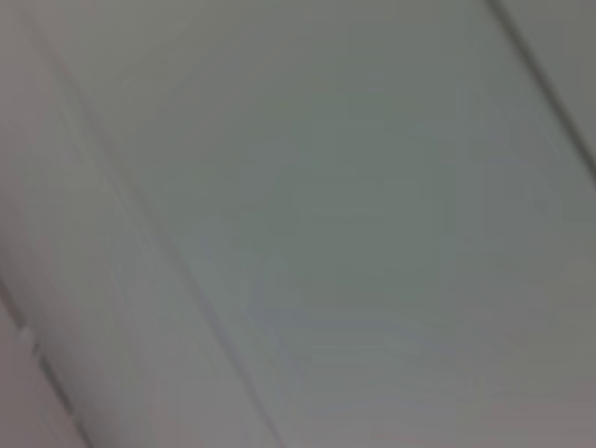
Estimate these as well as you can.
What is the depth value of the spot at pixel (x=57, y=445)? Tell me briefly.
Looking through the camera, the spot at pixel (x=57, y=445) is about 97.9cm away.

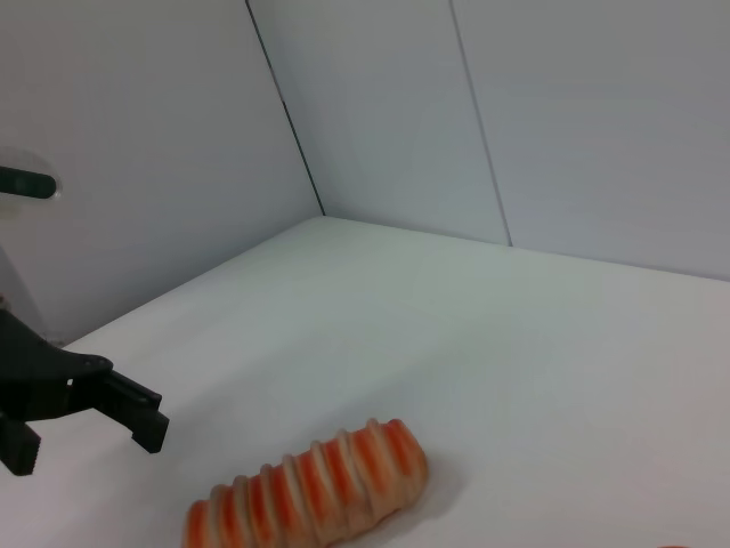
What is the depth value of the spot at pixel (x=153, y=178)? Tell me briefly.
Looking through the camera, the spot at pixel (x=153, y=178) is about 92.1cm away.

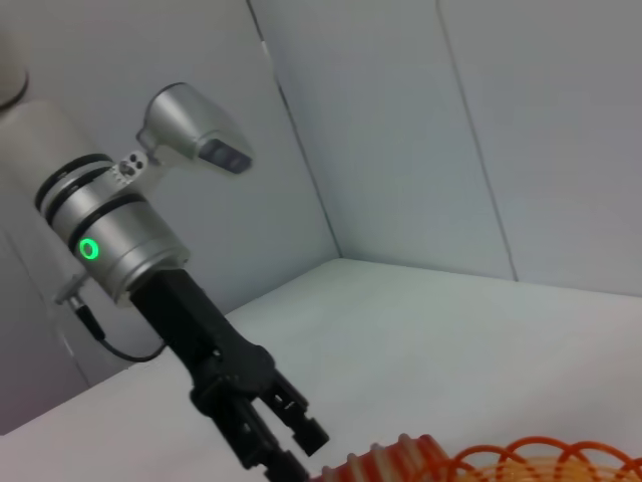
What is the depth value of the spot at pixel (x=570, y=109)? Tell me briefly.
Looking through the camera, the spot at pixel (x=570, y=109) is about 50.8cm away.

